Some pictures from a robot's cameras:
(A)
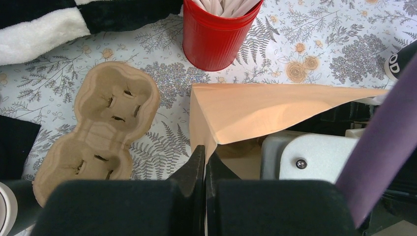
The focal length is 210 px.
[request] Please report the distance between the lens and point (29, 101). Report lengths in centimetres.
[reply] 34.8
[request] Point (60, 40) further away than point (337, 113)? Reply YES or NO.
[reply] YES
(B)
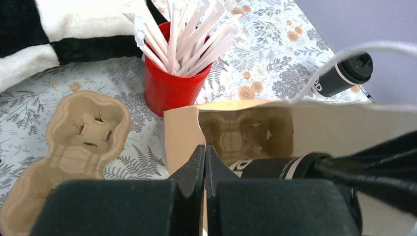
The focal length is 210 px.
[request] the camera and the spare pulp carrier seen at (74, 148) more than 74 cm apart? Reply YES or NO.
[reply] NO
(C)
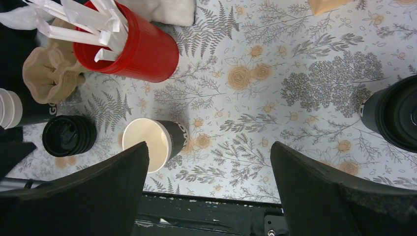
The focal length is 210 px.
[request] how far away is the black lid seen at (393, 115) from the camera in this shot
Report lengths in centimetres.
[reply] 23.1
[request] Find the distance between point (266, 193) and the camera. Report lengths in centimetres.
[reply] 39.6
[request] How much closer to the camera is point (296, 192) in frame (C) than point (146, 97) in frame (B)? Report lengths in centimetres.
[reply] 30.4
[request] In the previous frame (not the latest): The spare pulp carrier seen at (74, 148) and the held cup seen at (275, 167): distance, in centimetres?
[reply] 27.4
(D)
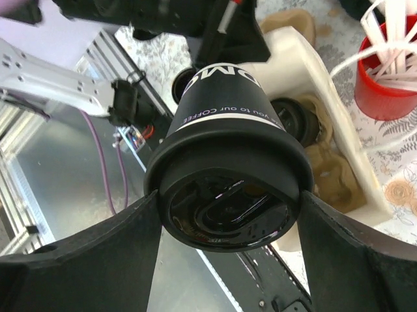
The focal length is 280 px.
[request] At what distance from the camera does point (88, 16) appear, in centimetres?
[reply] 21.8
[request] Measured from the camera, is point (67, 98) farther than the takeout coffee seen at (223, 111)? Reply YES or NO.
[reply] YES
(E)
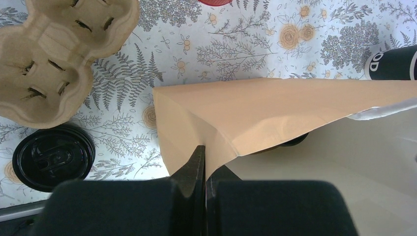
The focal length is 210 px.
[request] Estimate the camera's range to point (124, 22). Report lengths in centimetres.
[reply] 25.8
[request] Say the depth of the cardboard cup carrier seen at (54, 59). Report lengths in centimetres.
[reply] 25.5
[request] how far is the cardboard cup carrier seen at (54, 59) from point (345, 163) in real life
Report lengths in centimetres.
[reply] 38.8
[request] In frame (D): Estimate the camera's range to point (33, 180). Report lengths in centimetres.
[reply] 84.6
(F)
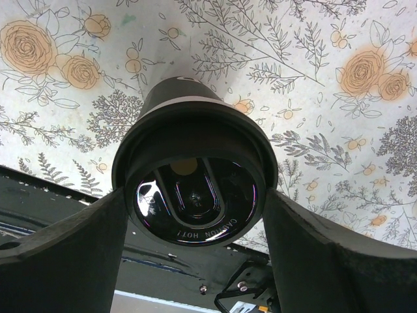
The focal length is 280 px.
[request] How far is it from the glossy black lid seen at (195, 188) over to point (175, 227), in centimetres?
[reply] 2.5
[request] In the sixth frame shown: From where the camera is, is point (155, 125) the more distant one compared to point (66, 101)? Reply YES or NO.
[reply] NO
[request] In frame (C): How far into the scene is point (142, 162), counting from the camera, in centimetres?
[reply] 13.7
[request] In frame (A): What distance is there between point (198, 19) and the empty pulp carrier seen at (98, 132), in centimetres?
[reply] 19.9
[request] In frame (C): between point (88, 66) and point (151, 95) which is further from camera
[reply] point (151, 95)
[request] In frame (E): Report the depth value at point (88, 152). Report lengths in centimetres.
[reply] 30.5
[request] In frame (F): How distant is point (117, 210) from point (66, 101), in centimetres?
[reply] 15.4
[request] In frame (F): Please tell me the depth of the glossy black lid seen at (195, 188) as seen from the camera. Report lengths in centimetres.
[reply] 14.2
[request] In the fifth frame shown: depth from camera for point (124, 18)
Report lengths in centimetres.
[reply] 25.7
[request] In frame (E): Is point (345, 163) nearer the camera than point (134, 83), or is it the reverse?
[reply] point (345, 163)
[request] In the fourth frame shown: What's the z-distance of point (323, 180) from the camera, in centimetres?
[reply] 46.0
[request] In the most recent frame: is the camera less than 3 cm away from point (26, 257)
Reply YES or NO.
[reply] NO
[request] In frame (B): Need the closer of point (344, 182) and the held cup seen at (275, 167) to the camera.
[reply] point (344, 182)
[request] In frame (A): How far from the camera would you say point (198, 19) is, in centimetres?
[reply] 26.7
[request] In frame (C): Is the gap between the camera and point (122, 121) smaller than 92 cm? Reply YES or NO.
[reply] YES
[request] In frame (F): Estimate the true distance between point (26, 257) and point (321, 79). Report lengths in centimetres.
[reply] 27.0
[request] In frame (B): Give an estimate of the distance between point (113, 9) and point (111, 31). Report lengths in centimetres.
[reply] 3.2
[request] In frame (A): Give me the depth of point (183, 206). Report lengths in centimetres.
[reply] 4.7
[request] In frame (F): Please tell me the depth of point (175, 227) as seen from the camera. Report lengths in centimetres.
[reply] 14.9
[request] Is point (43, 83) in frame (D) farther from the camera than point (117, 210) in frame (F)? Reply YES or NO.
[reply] YES
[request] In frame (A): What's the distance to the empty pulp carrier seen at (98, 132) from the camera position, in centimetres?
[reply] 28.4
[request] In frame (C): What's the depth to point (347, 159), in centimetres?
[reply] 35.3
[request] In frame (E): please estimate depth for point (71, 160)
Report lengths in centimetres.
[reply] 30.2
